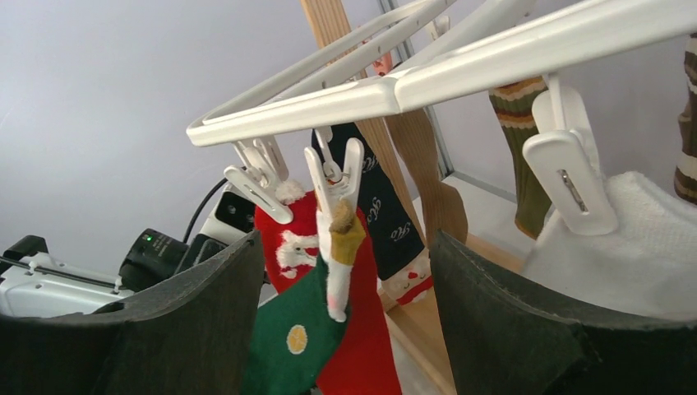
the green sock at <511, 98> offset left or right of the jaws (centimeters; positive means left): -19
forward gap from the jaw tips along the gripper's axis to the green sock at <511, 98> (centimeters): 28
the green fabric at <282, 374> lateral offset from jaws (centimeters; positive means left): 4
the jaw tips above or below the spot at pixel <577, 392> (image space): above
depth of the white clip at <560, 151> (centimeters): 11
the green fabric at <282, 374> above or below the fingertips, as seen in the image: below
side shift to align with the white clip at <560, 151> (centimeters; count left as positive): -7
